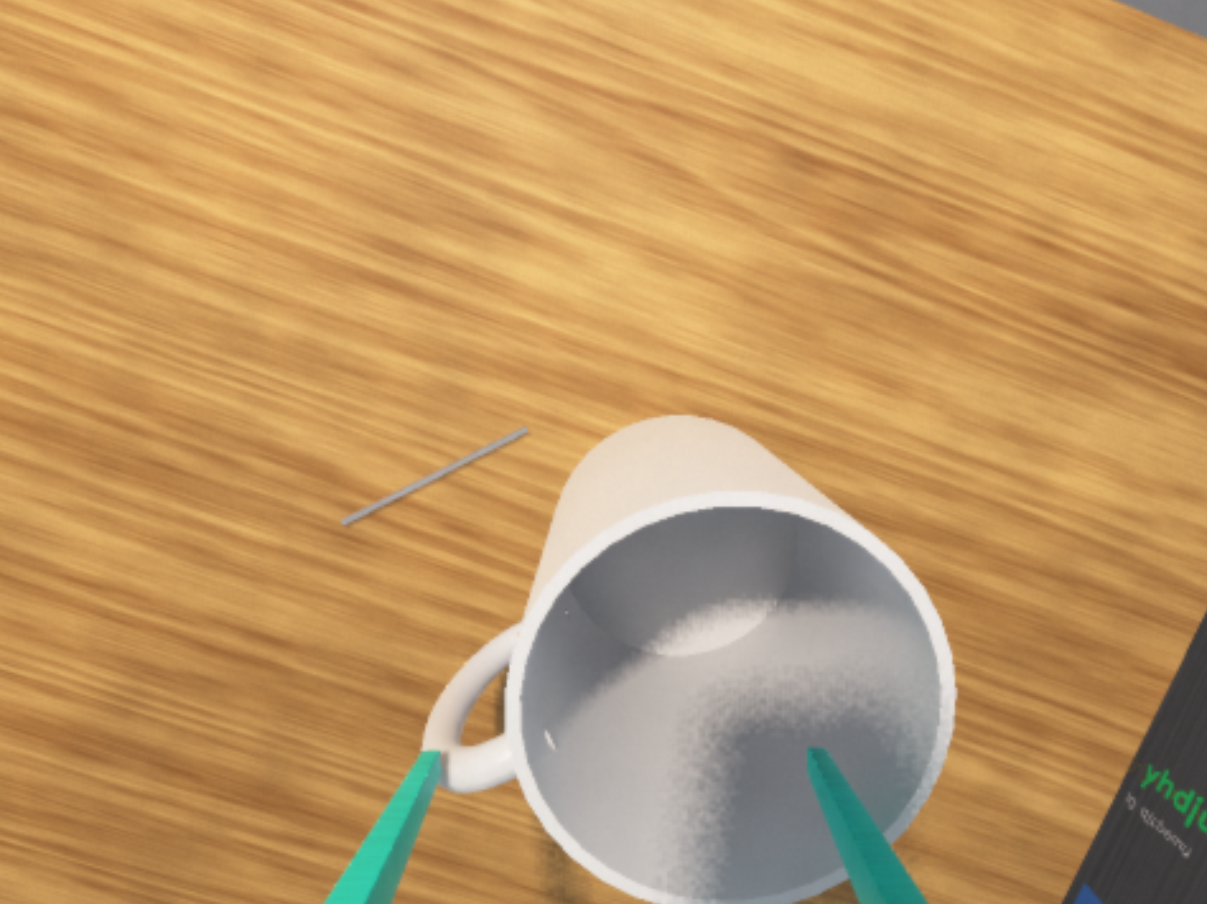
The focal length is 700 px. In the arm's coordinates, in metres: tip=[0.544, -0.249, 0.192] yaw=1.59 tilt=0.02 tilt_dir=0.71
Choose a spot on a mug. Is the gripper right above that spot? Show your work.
Mug: pixel (706, 676)
Where the gripper would land: (619, 601)
Offset right in the picture ≈ 0.030 m
Offset up in the picture ≈ -0.020 m
Picture right, in the arm's axes = (cos(yaw), sin(yaw)) = (cos(1.59), sin(1.59)) = (-0.019, 1.000)
Picture up, in the arm's axes = (-sin(yaw), cos(yaw)) = (-1.000, -0.019)
Move = offset right × picture right + offset up × picture up = 0.030 × (-0.019, 1.000) + (-0.020) × (-1.000, -0.019) = (0.019, 0.030) m
Target = tip + move = (0.544, -0.249) + (0.019, 0.030) = (0.563, -0.219) m
Length of the move = √(0.019² + 0.030²) = 0.036 m
Lined up (within 0.02 m)? 0.036 ≥ 0.02, so no
